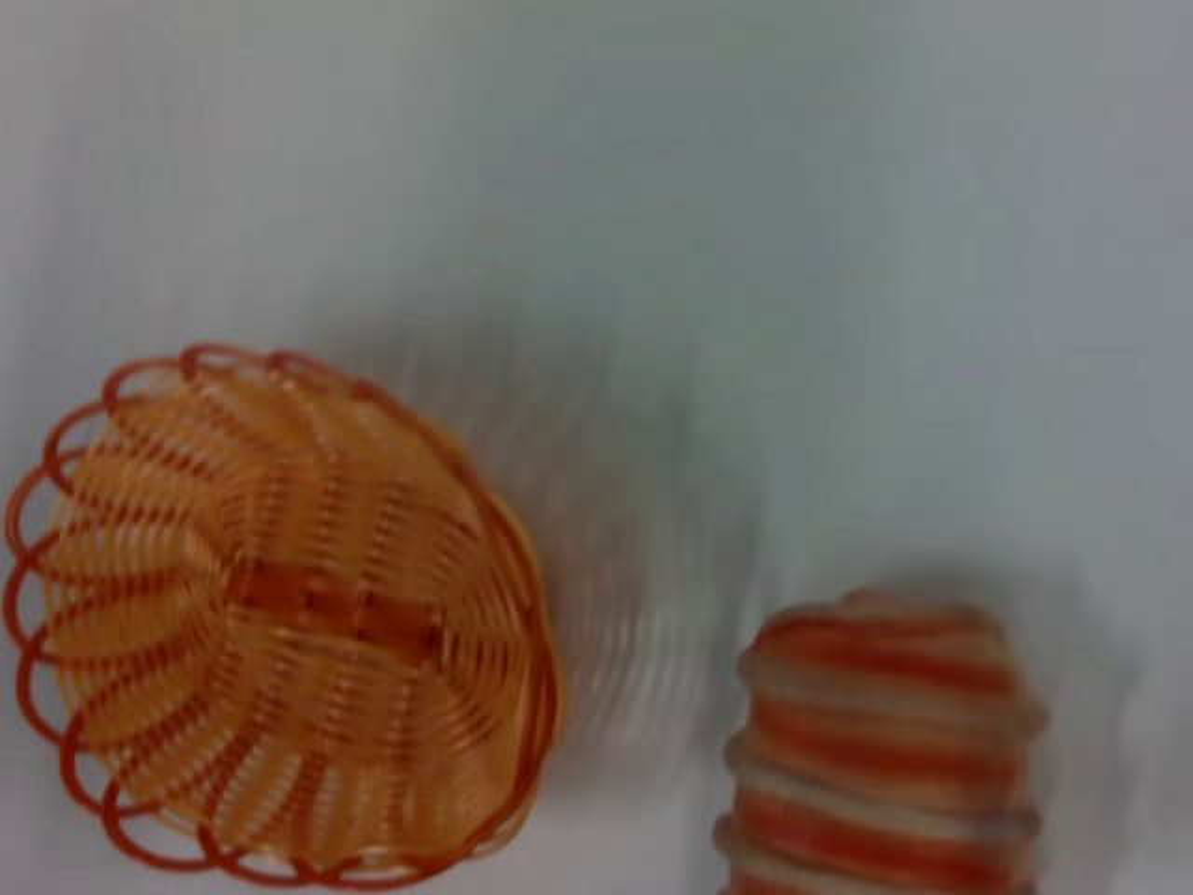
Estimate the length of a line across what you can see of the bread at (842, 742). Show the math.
Physical size ≈ 6.0 cm
Endpoints: (731, 742), (1037, 742)
Size in the image = 1037 - 731 = 306 px
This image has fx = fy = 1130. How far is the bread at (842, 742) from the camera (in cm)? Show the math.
Depth = focal length · physical size / size in the image = 1130 · 6.0 / 306 = 22.2 cm
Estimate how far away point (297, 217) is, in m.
0.355
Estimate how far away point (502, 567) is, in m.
0.293
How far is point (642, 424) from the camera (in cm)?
29.1
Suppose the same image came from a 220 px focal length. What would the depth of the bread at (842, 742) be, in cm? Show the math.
Depth = focal length · physical size / size in the image = 220 · 6.0 / 306 = 4.3 cm
